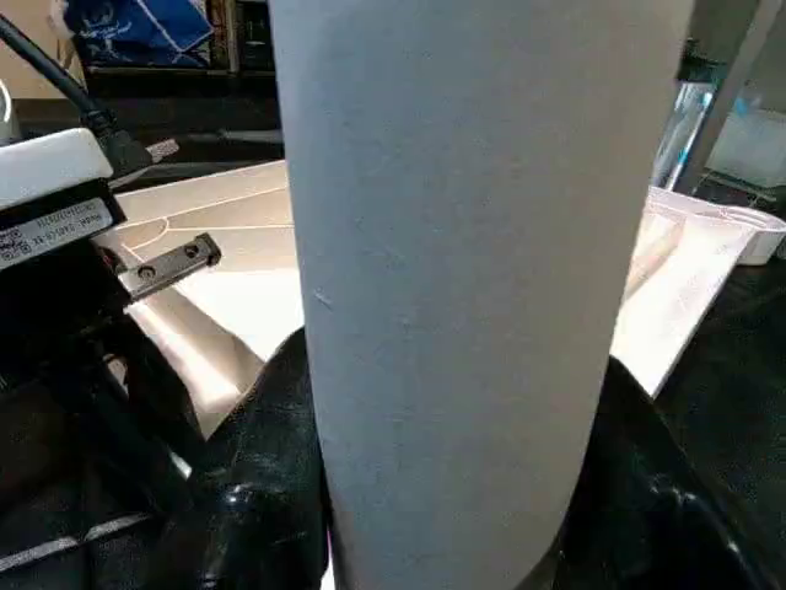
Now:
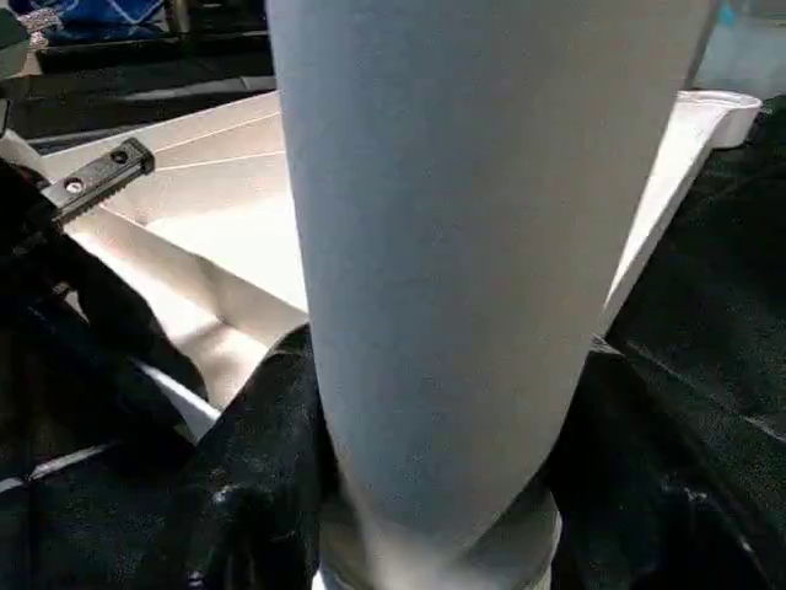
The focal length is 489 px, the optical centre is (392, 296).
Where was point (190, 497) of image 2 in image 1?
on the gripper
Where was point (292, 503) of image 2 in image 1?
on the gripper
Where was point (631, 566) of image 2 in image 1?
on the gripper
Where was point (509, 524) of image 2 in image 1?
out of view
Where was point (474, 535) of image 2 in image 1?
out of view
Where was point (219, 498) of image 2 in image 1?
on the gripper
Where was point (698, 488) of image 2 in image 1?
on the gripper
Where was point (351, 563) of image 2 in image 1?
out of view
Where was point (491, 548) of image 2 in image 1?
out of view
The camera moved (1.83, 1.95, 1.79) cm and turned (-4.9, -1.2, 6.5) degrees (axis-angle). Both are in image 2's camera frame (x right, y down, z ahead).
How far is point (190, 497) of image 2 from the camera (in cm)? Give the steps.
In image 1: it moves with the camera, so can't triangulate
Depth by eye ≈ 6.1 cm
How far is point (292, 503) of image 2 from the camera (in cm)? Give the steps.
In image 1: it moves with the camera, so can't triangulate
Depth by eye ≈ 6.5 cm
